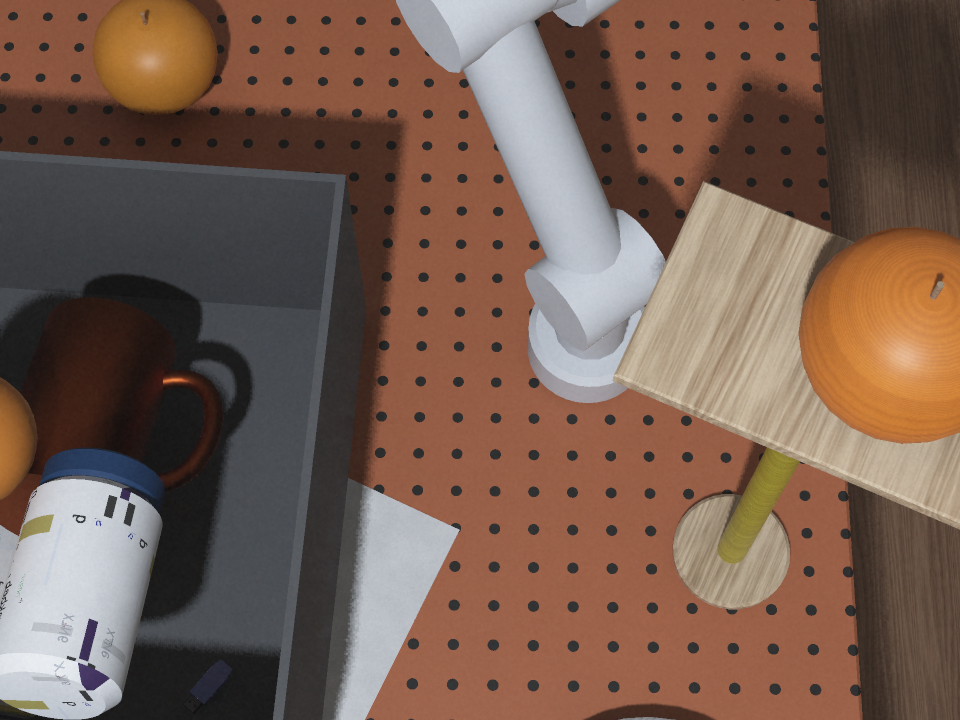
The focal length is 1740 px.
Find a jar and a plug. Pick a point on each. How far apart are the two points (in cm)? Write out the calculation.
Jar: pixel (79, 584), depth: about 76.8 cm
Plug: pixel (208, 686), depth: about 92.3 cm
Difference in the image plane: about 8.1 cm
Depth difference = 92.3 - 76.8 = 15.5 cm
Total distance = sqrt(difference in the image plane^2 + depth difference^2) = sqrt(8.1^2 + 15.5^2) = 17.5 cm
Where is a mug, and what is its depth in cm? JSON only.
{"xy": [106, 391], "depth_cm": 88.0}
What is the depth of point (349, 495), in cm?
97.0
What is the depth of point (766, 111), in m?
1.058
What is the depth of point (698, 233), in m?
0.688
